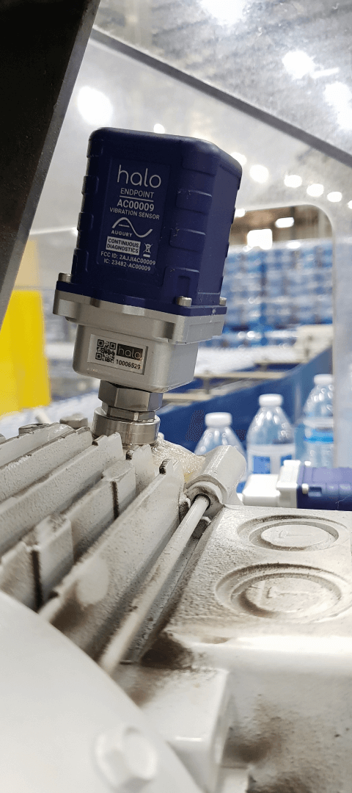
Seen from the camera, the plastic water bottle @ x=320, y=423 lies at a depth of 1.51 m.
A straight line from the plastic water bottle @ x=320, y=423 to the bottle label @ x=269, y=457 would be 0.17 m long.
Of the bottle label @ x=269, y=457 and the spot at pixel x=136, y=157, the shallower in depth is the spot at pixel x=136, y=157.
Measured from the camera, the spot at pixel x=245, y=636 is 0.50 m away.
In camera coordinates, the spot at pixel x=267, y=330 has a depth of 1.53 m.
